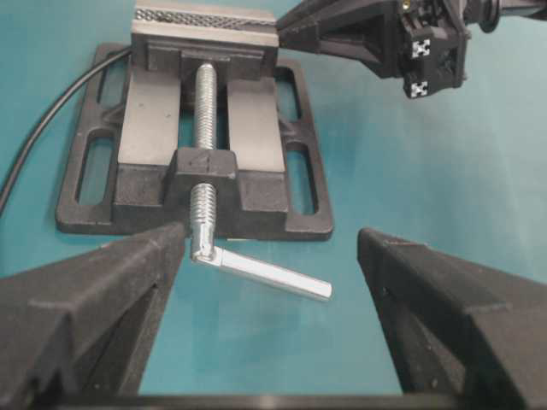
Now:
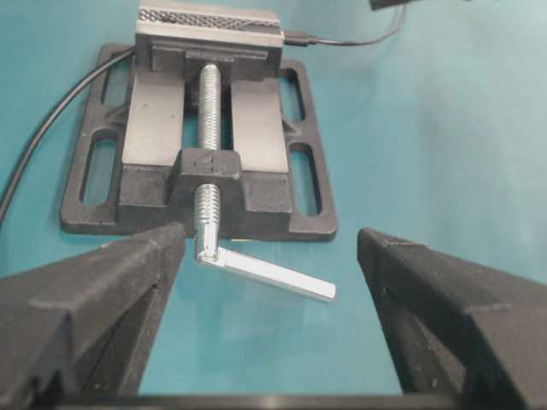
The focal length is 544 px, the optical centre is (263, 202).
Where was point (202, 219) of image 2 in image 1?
[197, 218]
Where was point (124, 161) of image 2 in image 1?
[120, 160]
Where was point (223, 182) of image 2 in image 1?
[219, 181]
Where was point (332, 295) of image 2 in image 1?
[328, 295]
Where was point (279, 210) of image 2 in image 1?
[275, 209]
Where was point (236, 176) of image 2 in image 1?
[232, 175]
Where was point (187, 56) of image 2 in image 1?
[183, 56]
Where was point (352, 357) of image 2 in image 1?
[348, 356]
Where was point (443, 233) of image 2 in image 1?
[439, 232]
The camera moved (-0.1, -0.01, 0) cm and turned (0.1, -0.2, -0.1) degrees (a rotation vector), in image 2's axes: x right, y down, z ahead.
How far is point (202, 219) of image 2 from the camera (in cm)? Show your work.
Match in image 1: (197, 218)
Lens distortion: small
With the camera's turn undone = (197, 218) rotated by (-0.1, 0.2, 0.1) degrees = (199, 219)
Disparity in x = 199 - 202 = -3 px, too small to triangulate
Estimated depth ≈ 28.0 cm
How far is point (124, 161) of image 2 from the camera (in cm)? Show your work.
Match in image 1: (120, 160)
Lens distortion: small
With the camera's turn undone = (120, 160) rotated by (-0.1, 0.2, 0.1) degrees = (122, 161)
Disparity in x = 122 - 124 = -2 px, too small to triangulate
Estimated depth ≈ 32.3 cm
